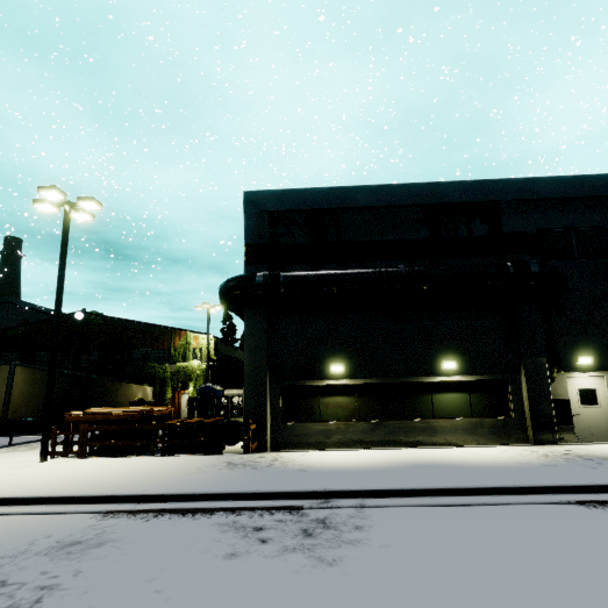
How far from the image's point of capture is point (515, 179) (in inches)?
635

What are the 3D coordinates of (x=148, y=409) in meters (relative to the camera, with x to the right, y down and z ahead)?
(-6.29, 4.32, 14.95)

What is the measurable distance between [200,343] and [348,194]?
21.7m

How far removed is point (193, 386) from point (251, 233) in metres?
20.2

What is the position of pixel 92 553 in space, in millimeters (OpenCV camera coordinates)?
(-3349, 3977, 5770)

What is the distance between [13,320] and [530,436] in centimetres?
6238

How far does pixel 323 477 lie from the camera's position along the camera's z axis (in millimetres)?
9278

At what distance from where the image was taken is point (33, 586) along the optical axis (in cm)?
482

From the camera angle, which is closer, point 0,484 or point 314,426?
point 0,484

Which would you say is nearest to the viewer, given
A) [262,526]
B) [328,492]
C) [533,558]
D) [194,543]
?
[533,558]

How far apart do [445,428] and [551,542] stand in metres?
8.85

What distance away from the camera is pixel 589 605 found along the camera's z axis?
395 centimetres

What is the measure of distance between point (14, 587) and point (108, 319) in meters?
32.6

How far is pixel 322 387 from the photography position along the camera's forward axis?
14.9 m

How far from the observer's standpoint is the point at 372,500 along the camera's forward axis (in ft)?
25.6

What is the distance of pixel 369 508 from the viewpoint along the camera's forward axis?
7533 mm

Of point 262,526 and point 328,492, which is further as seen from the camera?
point 328,492

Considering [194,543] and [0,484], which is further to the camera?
[0,484]

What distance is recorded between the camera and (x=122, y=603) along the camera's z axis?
14.2 feet

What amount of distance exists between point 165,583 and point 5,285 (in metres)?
70.4

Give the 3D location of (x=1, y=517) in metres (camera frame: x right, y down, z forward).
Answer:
(-6.37, 4.54, 7.74)

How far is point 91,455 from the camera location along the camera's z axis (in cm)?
1449

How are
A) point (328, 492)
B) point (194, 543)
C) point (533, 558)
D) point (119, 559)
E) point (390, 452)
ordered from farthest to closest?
point (390, 452), point (328, 492), point (194, 543), point (119, 559), point (533, 558)
